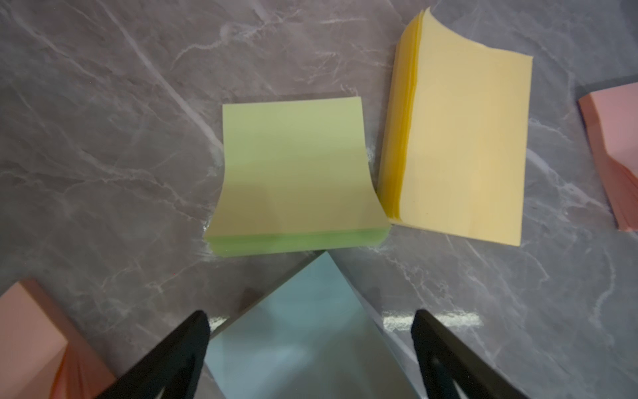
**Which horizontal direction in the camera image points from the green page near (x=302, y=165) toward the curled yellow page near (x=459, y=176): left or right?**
right

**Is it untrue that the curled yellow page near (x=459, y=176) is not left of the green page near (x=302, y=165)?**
no

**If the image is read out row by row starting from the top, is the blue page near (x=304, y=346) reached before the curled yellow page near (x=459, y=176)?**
no

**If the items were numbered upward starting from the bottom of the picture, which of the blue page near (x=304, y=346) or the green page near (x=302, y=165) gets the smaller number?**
the blue page

